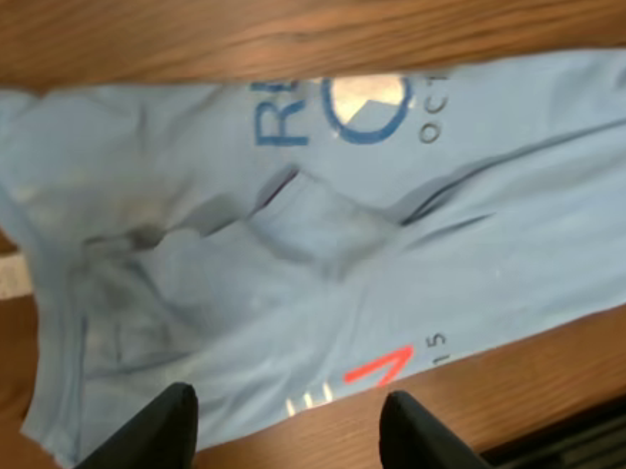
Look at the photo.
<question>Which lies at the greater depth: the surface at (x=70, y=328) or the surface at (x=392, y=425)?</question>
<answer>surface at (x=70, y=328)</answer>
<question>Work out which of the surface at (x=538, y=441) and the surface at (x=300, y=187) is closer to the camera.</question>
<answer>surface at (x=300, y=187)</answer>
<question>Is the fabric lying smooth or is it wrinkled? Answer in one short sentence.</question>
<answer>The fabric is wrinkled, with raised folds across its middle.</answer>
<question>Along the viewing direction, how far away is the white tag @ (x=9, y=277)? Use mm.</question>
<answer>275</answer>
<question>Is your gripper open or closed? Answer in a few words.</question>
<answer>It is open.</answer>
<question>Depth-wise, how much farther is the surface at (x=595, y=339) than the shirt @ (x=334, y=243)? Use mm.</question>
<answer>78</answer>
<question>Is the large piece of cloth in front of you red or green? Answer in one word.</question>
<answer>Blue</answer>
